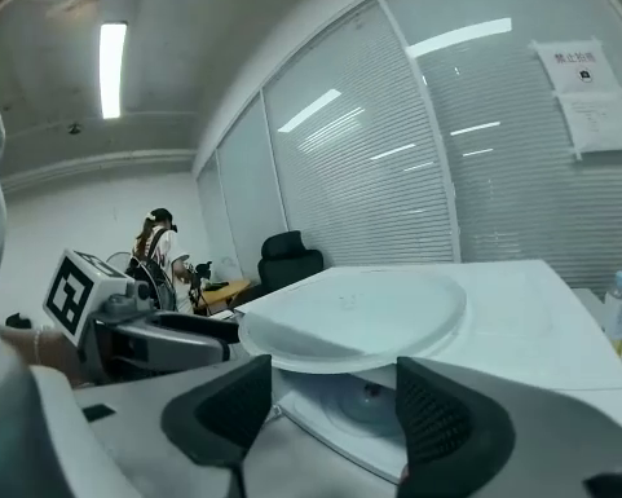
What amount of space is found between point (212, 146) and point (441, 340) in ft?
8.90

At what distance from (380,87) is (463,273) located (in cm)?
95.5

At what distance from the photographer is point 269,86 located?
1.27 meters

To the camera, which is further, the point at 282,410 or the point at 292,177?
the point at 292,177

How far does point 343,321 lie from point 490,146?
2.724 feet

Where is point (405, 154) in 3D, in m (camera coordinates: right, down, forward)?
(0.403, -0.421, 0.754)

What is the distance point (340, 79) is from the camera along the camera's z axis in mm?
874

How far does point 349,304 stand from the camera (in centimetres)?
23.1

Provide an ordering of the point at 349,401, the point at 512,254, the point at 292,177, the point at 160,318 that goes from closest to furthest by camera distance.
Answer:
the point at 160,318 → the point at 349,401 → the point at 512,254 → the point at 292,177

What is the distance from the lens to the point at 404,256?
85.8 cm

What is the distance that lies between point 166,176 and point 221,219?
4.716 ft

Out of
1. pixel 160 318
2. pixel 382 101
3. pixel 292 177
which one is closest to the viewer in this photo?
pixel 160 318

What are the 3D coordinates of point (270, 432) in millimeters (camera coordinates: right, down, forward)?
(-91, 363, 298)

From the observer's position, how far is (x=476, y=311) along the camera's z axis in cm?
14.1

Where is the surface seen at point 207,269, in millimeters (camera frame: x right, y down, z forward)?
(-1504, 285, 2695)

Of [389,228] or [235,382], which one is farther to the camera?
[389,228]

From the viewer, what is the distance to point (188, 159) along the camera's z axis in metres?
2.70

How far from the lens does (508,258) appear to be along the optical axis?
0.53 m

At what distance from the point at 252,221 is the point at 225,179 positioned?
71.8 cm

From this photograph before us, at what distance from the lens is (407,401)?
6.4 centimetres

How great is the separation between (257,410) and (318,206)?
1.16 m

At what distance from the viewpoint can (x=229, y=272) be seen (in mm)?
2551

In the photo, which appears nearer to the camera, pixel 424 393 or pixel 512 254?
pixel 424 393
